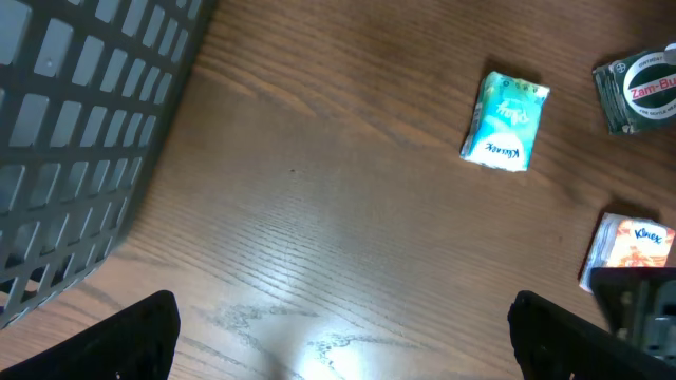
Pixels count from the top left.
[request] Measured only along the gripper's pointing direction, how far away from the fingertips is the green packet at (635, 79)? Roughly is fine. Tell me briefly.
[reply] About 9in.
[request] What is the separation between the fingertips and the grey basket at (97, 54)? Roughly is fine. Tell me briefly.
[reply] The grey basket is 7in away.
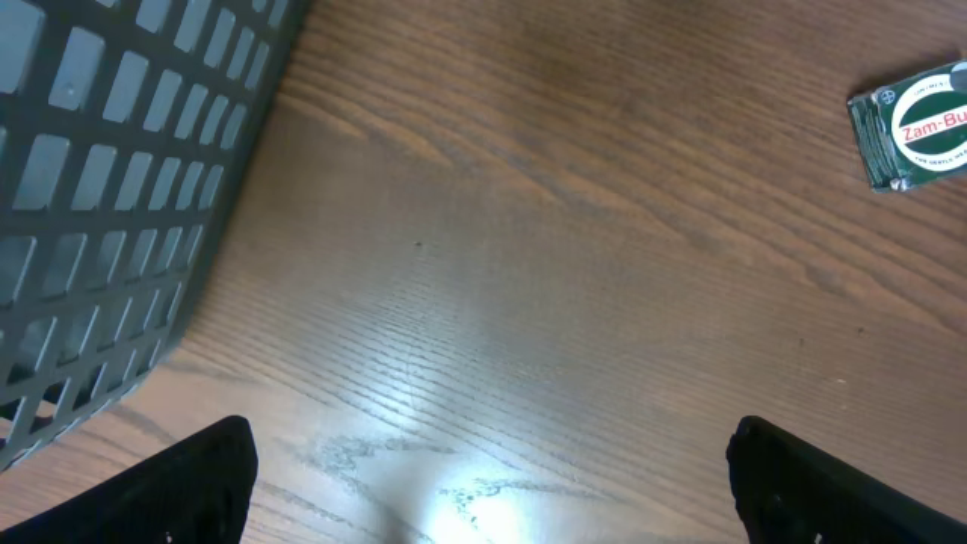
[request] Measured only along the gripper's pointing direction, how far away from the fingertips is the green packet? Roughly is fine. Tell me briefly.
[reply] About 9in.
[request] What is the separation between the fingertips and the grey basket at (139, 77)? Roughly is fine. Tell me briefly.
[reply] The grey basket is 7in away.
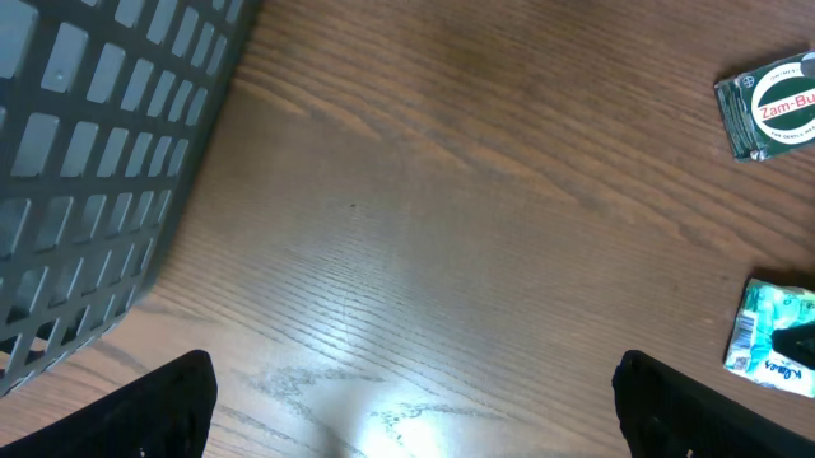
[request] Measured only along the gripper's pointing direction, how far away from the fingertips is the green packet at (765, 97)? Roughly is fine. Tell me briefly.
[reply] About 9in.
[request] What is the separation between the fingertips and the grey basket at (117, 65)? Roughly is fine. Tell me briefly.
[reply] The grey basket is 7in away.
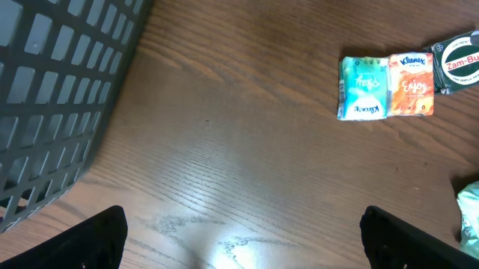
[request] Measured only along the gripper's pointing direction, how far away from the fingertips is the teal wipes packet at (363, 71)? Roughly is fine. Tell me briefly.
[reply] About 8in.
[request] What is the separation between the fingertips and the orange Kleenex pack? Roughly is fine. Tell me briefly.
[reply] The orange Kleenex pack is 12in away.
